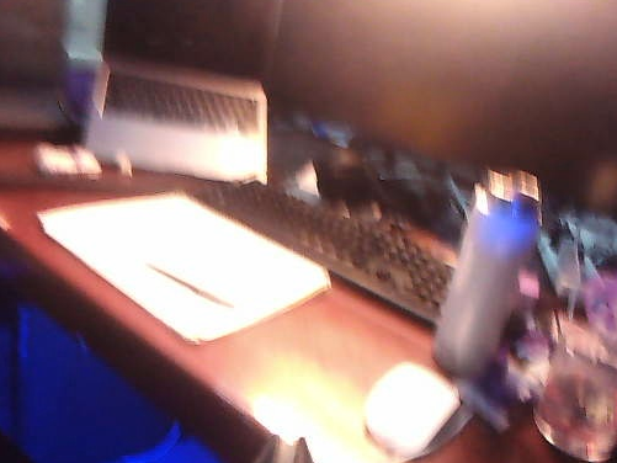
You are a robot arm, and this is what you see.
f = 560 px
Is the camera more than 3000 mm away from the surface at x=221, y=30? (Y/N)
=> N
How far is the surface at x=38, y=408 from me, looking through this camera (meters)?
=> About 1.238 m
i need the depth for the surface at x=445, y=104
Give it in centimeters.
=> About 89.0 cm
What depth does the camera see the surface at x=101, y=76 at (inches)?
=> About 39.8 in
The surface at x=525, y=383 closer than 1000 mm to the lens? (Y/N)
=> Y
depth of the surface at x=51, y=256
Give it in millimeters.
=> About 650 mm
